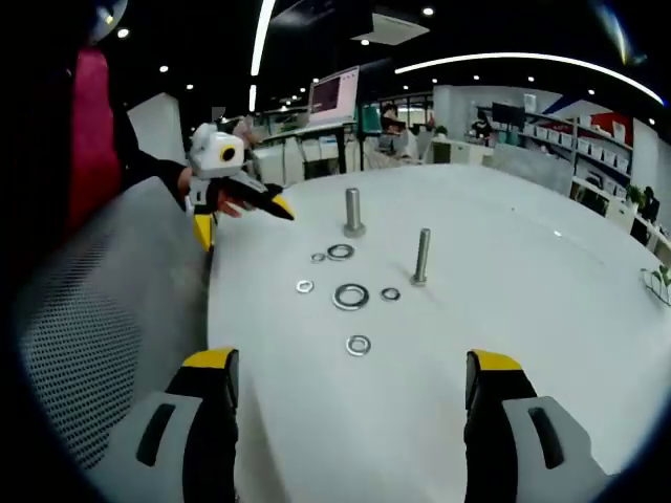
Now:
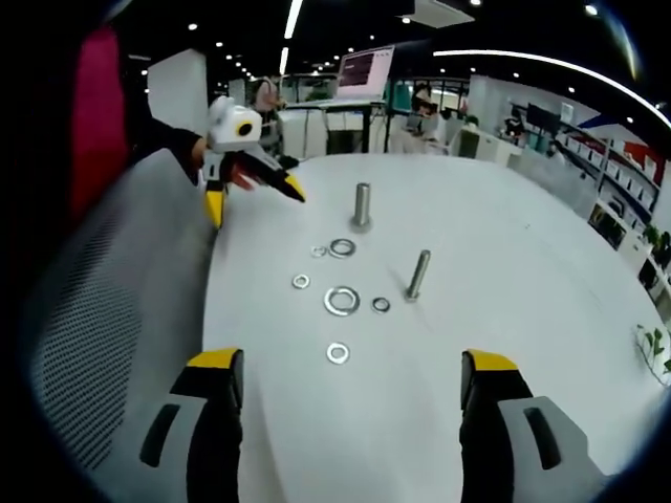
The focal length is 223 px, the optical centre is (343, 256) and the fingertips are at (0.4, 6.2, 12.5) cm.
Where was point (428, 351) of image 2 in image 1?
[447, 327]
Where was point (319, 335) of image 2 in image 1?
[332, 331]
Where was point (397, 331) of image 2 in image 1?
[411, 315]
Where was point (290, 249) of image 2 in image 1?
[288, 260]
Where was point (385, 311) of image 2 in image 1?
[396, 299]
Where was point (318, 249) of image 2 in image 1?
[316, 256]
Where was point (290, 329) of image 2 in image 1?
[302, 330]
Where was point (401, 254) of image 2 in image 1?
[400, 247]
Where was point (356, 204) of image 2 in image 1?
[348, 211]
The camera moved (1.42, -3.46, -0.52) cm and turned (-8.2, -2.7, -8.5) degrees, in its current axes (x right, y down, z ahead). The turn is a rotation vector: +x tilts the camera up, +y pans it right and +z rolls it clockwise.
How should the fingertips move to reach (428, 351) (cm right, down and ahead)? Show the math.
Same point in image 1: (447, 327)
Lens distortion: noticeable, but triangulation still works here
Without the rotation = (447, 327) rotated by (8.2, 2.7, 8.5) degrees = (446, 309)
Shift in y = 309 - 351 = -42 px
Pixels from centre = 309 - 256 = 53 px
Depth = (focal length · move down - pixels from centre · move ahead) / shift = (223 · (-3.46) - 53 · (-0.52)) / (-42) = (-771.58 - (-27.56)) / (-42) = -744.02 / (-42) = 17.7 cm
Right of the camera ≈ 7.7 cm
Down from the camera ≈ 8.6 cm
From the fingertips = (right, down, depth) - fingertips = (7.7, 8.6, 17.7) - (0.4, 6.2, 12.5) = (7.3, 2.4, 5.2) cm
Would closing now pinch that exact spot? no
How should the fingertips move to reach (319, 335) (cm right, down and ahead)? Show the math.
Same point in image 1: (332, 331)
Lens distortion: small
Without the rotation = (332, 331) rotated by (8.2, 2.7, 8.5) degrees = (334, 295)
Shift in y = 295 - 335 = -40 px
Pixels from centre = 295 - 256 = 39 px
Depth = (focal length · move down - pixels from centre · move ahead) / shift = (223 · (-3.46) - 39 · (-0.52)) / (-40) = (-771.58 - (-20.28)) / (-40) = -751.3 / (-40) = 18.8 cm
Right of the camera ≈ -2.1 cm
Down from the camera ≈ 7.1 cm
From the fingertips = (right, down, depth) - fingertips = (-2.1, 7.1, 18.8) - (0.4, 6.2, 12.5) = (-2.5, 0.9, 6.3) cm
Would closing now pinch that exact spot? no
